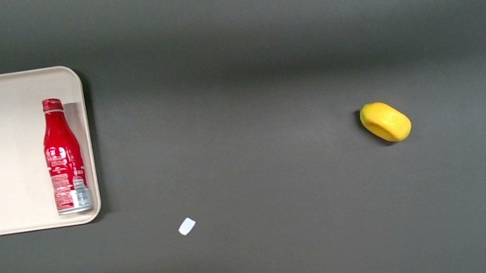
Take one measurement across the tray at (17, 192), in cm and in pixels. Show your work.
Physical size ≈ 27.1 cm
Edge pixels: (21, 72), (42, 228)
Size in pixels = √((42 − 21)² + (228 − 72)²) = 157 px
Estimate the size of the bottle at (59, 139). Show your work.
Physical size ≈ 19.3 cm
Edge pixels: (50, 98), (76, 211)
Size in pixels = √((76 − 50)² + (211 − 98)²) = 116 px
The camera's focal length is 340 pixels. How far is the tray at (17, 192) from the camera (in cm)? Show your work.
Distance from the camera = focal length × physical size ÷ size in pixels = 340 × 27.1 ÷ 157 = 58.7 cm
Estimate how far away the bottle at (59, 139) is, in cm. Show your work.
Distance from the camera = focal length × physical size ÷ size in pixels = 340 × 19.3 ÷ 116 = 56.6 cm
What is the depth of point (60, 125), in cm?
55.8
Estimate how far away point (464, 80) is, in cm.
58.1
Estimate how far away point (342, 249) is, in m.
0.591
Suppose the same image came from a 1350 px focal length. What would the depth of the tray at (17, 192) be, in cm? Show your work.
Distance from the camera = focal length × physical size ÷ size in pixels = 1350 × 27.1 ÷ 157 = 233.0 cm
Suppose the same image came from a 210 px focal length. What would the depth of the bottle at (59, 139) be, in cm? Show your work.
Distance from the camera = focal length × physical size ÷ size in pixels = 210 × 19.3 ÷ 116 = 34.9 cm
